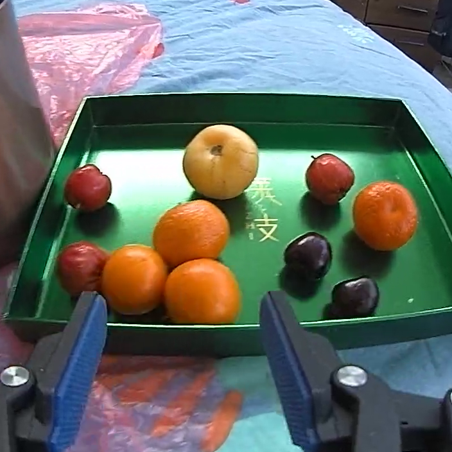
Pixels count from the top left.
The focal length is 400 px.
Which way should I slide the crop box to centre the green tray @ column 445, row 284, left or right?
right
Hooking the green tray @ column 445, row 284 and towing it rightward across the picture would take it which way, away from the centre or toward the centre?
away from the centre
